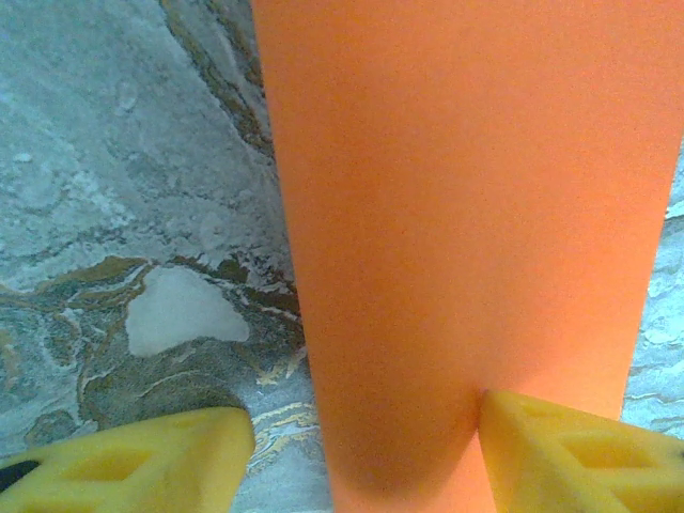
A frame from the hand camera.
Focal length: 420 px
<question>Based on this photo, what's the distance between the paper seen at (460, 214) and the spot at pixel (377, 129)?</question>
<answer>Close to 2.3 cm.</answer>
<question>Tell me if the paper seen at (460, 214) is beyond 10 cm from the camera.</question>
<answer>no</answer>
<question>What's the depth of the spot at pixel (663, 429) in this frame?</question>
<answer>13.5 cm or so.</answer>
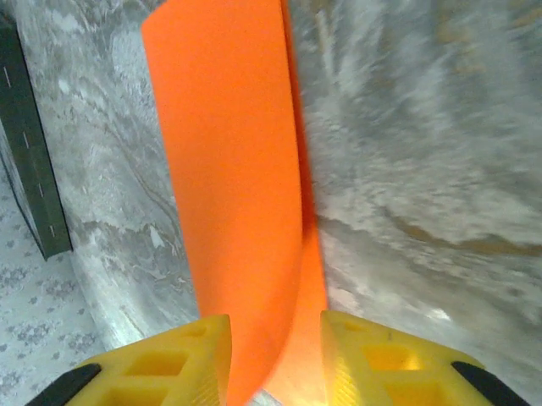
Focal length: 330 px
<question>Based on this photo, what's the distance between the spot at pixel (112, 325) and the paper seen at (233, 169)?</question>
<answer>Close to 48.5 cm.</answer>
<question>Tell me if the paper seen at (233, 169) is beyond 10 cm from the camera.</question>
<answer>yes</answer>
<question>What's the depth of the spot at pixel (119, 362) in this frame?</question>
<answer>6.5 cm or so.</answer>
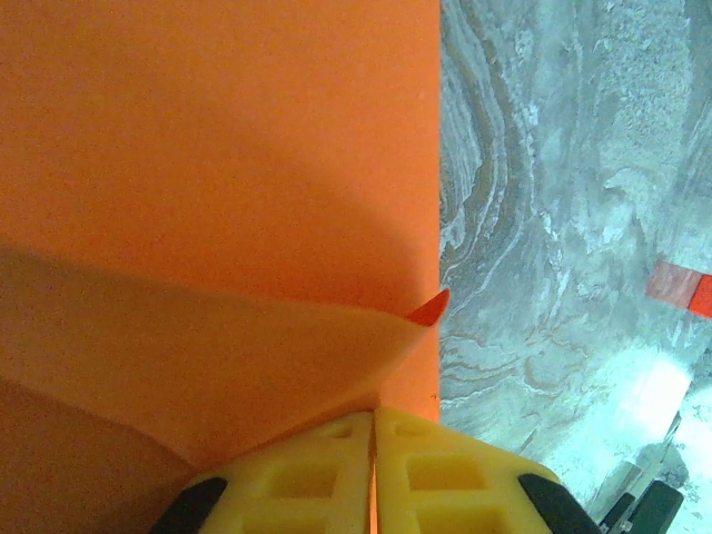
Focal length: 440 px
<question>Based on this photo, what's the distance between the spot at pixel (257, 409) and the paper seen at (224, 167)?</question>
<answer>Close to 3.8 cm.</answer>
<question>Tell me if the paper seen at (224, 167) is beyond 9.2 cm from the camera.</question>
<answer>no</answer>
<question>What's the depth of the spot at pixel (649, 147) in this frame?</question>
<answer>15.0 cm or so.</answer>
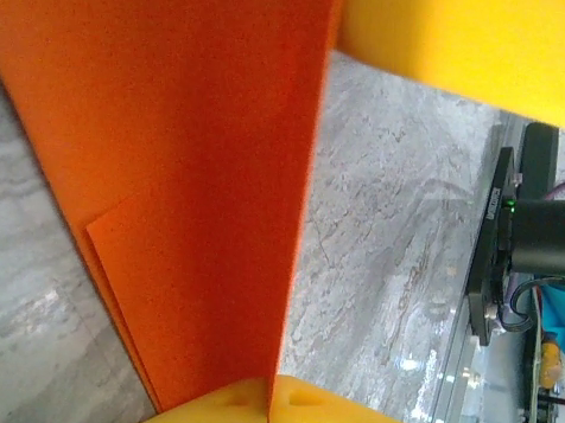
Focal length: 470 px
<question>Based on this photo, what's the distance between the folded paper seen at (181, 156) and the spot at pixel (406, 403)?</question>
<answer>Close to 18.2 cm.</answer>
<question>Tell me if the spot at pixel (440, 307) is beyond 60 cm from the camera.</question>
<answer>no</answer>
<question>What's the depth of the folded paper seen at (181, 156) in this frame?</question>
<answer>7.4 cm or so.</answer>
